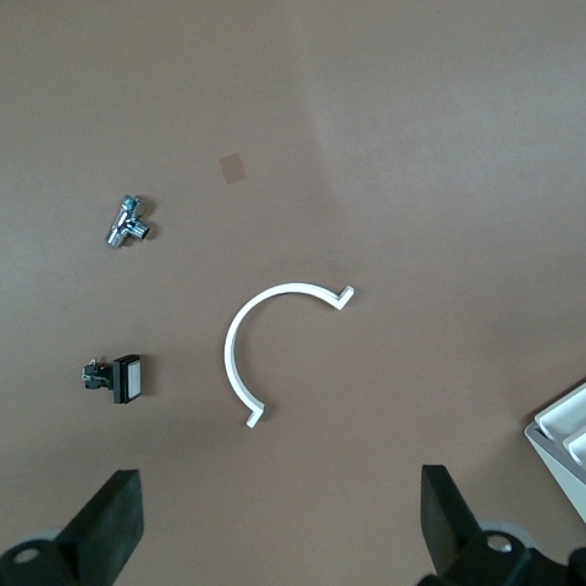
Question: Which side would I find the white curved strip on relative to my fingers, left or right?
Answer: Right.

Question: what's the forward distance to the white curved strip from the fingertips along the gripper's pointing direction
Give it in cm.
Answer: 36.8 centimetres.

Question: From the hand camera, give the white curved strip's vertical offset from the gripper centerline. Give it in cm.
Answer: Up 2.6 centimetres.

